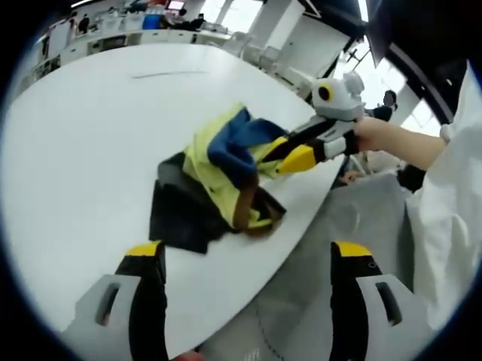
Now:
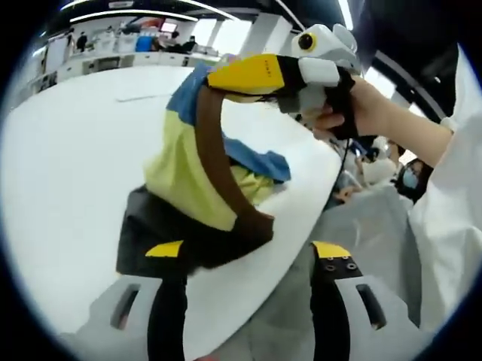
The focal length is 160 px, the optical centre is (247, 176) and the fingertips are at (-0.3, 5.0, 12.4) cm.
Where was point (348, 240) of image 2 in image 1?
[349, 221]
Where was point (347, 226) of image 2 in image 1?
[349, 207]
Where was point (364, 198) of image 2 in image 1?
[366, 184]
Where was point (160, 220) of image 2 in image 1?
[192, 190]
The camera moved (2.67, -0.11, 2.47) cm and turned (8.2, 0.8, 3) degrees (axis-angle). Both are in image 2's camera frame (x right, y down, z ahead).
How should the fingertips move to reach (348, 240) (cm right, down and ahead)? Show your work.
Same point in image 1: (349, 221)
Lens distortion: too large to triangulate
Estimated depth: about 23.0 cm
Right of the camera: about 18.2 cm
Down from the camera: about 11.5 cm
Offset = (right, down, depth) - fingertips = (18.2, 11.5, 23.0) - (-0.3, 5.0, 12.4) = (18.5, 6.5, 10.6) cm
Between the fingers? no
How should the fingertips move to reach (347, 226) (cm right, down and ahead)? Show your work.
Same point in image 1: (349, 207)
Lens distortion: too large to triangulate
Estimated depth: about 25.3 cm
Right of the camera: about 19.2 cm
Down from the camera: about 9.4 cm
Offset = (right, down, depth) - fingertips = (19.2, 9.4, 25.3) - (-0.3, 5.0, 12.4) = (19.5, 4.4, 12.9) cm
Between the fingers? no
